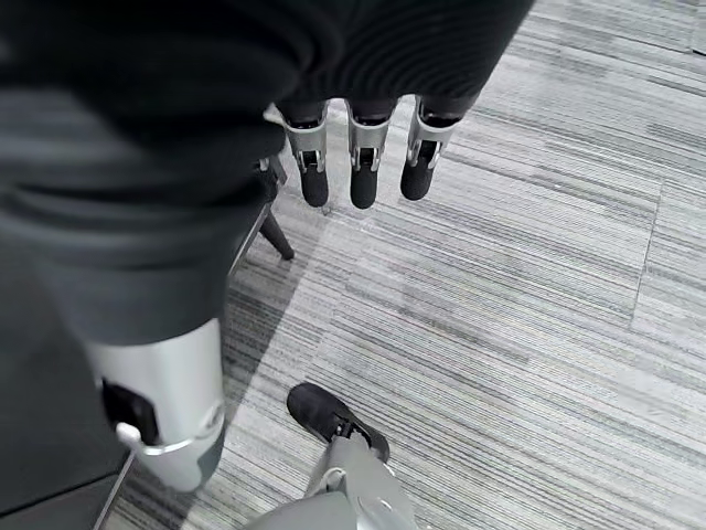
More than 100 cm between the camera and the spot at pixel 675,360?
No
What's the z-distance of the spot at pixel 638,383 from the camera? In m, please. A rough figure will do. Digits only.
0.52
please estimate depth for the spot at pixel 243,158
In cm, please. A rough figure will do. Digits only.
6
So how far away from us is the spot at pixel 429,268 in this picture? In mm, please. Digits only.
601
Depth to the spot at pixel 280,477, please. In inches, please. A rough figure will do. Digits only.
21
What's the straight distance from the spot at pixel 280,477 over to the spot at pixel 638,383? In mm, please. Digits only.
556
